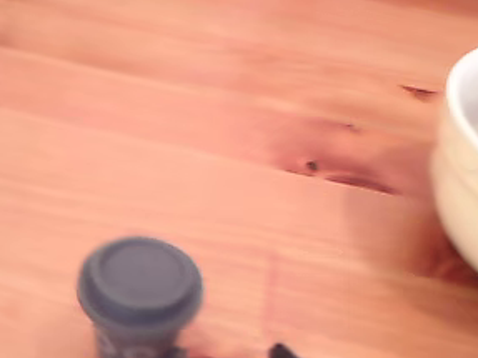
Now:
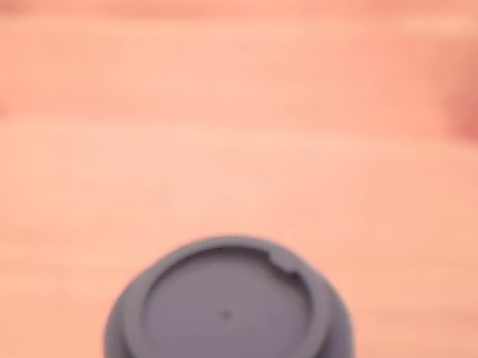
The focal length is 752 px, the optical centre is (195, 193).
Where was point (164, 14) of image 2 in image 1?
[108, 65]
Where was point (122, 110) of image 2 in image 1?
[73, 116]
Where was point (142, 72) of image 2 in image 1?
[89, 96]
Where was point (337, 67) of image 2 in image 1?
[213, 116]
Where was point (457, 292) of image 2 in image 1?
[256, 239]
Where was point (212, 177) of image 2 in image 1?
[126, 161]
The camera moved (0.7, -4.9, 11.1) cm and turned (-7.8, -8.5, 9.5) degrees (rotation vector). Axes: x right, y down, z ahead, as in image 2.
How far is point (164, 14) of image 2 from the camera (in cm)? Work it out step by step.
Match in image 1: (108, 65)
Lens distortion: small
Without the rotation = (108, 65) rotated by (7.8, 8.5, -9.5) degrees = (190, -34)
Shift in y = -34 − 14 = -48 px
Pixels from centre = -34 − 193 = -227 px
Depth = (focal length × move down − pixels from centre × move ahead) ÷ shift = (752 × (-4.9) − (-227) × 11.1) ÷ (-48) = (-3684.8 − (-2519.7)) ÷ (-48) = -1165.1 ÷ (-48) = 24.3 cm
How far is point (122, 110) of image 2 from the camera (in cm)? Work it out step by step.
Match in image 1: (73, 116)
Lens distortion: small
Without the rotation = (73, 116) rotated by (7.8, 8.5, -9.5) degrees = (164, 25)
Shift in y = 25 − 110 = -85 px
Pixels from centre = 25 − 193 = -168 px
Depth = (focal length × move down − pixels from centre × move ahead) ÷ shift = (752 × (-4.9) − (-168) × 11.1) ÷ (-85) = (-3684.8 − (-1864.8)) ÷ (-85) = -1820 ÷ (-85) = 21.4 cm
